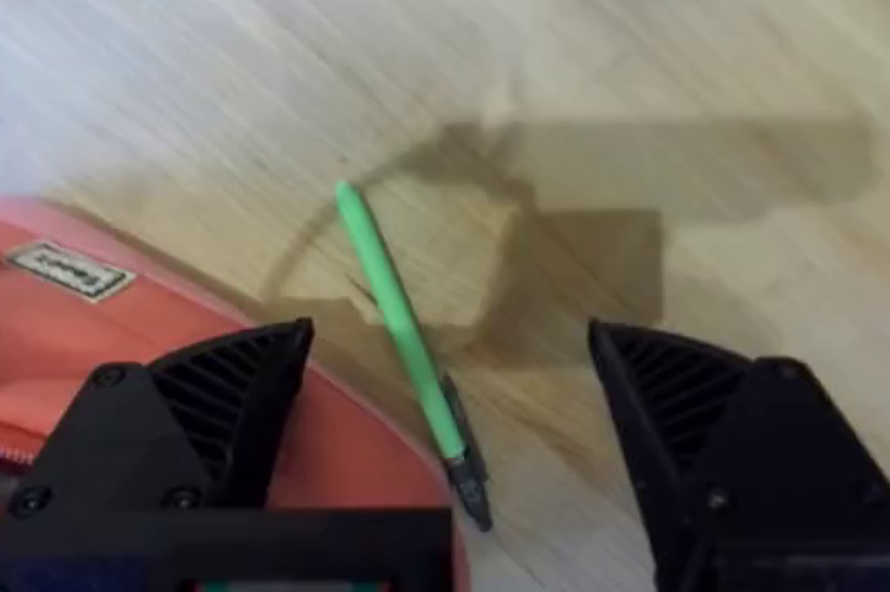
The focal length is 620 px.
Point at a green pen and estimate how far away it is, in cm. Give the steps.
Position in the image: (465, 468)
Endpoints: (345, 182), (490, 527)
Apparent span = sqrt((490 - 345)^2 + (527 - 182)^2) = 374 px
True span ≈ 14.7 cm
Depth = focal length * true span / apparent span = 620 * 14.7 / 374 = 24.4 cm
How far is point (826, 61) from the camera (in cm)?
21.8
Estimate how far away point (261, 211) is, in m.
0.238
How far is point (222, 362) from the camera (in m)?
0.176
